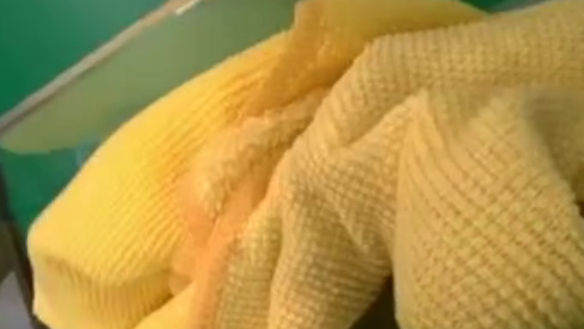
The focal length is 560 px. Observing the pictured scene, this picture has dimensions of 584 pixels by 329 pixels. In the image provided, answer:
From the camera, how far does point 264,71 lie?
15.0cm

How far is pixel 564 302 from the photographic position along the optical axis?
6.4 cm

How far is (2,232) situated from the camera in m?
0.293

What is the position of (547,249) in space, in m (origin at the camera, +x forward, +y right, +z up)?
(0.067, 0.033, -0.011)

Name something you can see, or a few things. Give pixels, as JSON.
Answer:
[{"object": "clear tray", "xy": [95, 65]}]

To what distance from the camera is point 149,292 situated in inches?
6.51

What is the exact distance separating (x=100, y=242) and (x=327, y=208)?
8.5 centimetres

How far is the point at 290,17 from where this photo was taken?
18.9 cm

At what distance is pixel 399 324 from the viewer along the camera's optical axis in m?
0.075

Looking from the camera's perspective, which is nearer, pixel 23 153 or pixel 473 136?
pixel 473 136

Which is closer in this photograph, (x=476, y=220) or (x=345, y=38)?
(x=476, y=220)

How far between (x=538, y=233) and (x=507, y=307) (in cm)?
1.1

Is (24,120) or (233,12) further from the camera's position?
(24,120)

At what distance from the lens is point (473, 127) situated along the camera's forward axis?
0.084 metres

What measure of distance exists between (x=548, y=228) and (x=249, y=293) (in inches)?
2.75

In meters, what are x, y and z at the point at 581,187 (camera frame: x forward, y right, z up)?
(0.089, 0.050, -0.004)

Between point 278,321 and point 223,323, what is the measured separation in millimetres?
24

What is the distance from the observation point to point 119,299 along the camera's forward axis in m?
0.168
